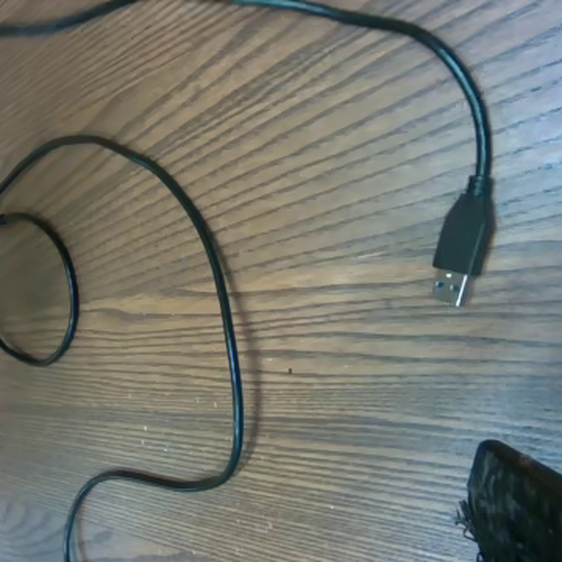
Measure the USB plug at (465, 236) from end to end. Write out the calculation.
Physical span ≈ 4.8 cm
Endpoints: (445, 302), (483, 182)
Span in pixels = √((483 − 445)² + (302 − 182)²) = 126 px
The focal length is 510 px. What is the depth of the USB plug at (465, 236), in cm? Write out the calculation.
Distance from the camera = focal length × physical span ÷ span in pixels = 510 × 4.8 ÷ 126 = 19.4 cm
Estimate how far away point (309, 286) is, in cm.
23.9
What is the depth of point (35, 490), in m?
0.42
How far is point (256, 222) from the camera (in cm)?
25.2
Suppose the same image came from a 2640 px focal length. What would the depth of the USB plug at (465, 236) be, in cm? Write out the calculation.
Distance from the camera = focal length × physical span ÷ span in pixels = 2640 × 4.8 ÷ 126 = 100.6 cm
